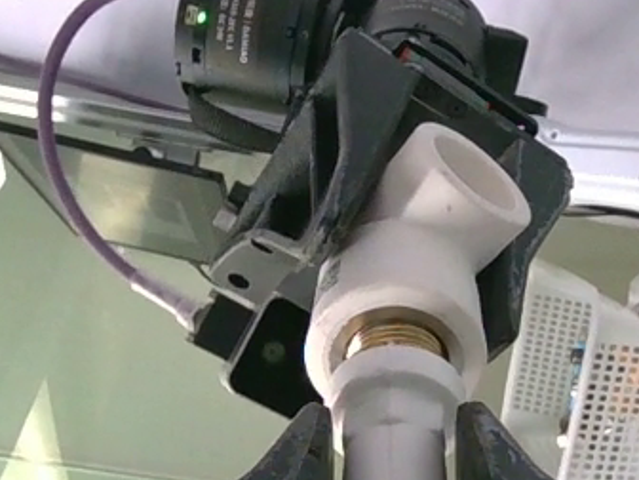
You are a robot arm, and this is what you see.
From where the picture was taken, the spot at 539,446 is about 101.6 centimetres away.
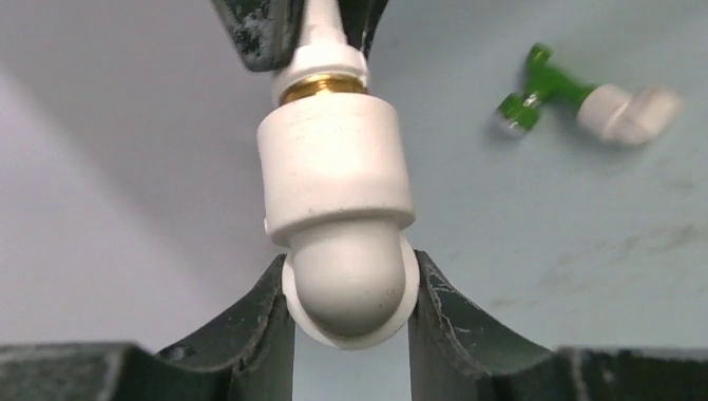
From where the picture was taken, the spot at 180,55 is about 74.1 centimetres away.
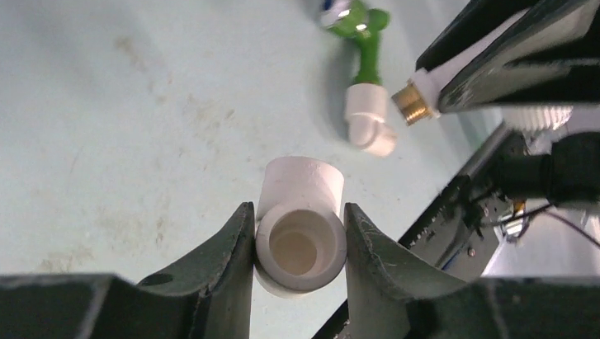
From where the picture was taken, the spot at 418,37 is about 42.4 centimetres away.
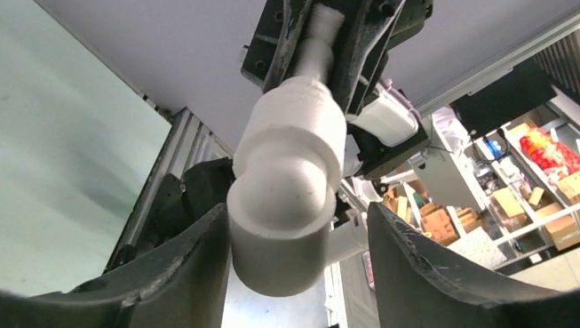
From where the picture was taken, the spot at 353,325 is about 106.2 centimetres away.
